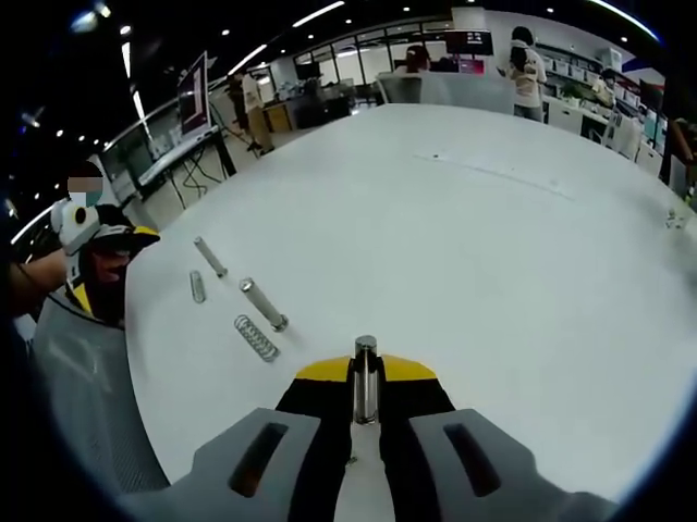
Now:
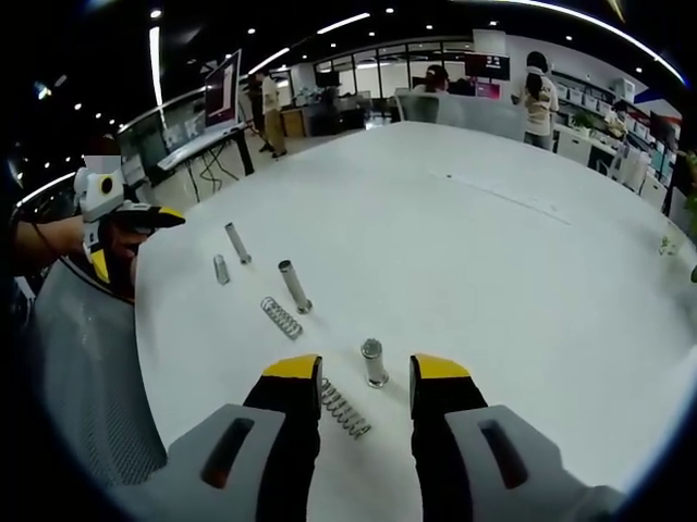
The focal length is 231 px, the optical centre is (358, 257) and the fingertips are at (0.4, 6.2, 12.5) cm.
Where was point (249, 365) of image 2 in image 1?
[229, 392]
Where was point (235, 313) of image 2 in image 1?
[213, 333]
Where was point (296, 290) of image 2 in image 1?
[267, 308]
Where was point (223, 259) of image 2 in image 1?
[200, 275]
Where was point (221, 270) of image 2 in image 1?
[197, 287]
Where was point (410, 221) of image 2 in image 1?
[396, 211]
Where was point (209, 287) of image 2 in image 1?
[188, 306]
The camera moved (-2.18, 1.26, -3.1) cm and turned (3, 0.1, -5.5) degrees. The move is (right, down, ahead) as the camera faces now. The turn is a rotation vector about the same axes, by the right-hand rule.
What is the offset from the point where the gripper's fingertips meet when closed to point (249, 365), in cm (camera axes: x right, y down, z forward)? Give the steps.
Same point in image 1: (229, 392)
Lens distortion: too large to triangulate
Estimated depth ~ 17.0 cm
Right of the camera ~ -9.5 cm
Down from the camera ~ 9.5 cm
Offset = (right, down, depth) - fingertips = (-9.5, 9.5, 17.0) - (0.4, 6.2, 12.5) = (-9.9, 3.3, 4.5) cm
Between the fingers? no
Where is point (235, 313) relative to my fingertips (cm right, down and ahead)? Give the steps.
Same point in image 1: (213, 333)
Lens distortion: too large to triangulate
Estimated depth ~ 21.7 cm
Right of the camera ~ -13.1 cm
Down from the camera ~ 6.0 cm
Offset = (right, down, depth) - fingertips = (-13.1, 6.0, 21.7) - (0.4, 6.2, 12.5) = (-13.5, -0.2, 9.2) cm
Between the fingers? no
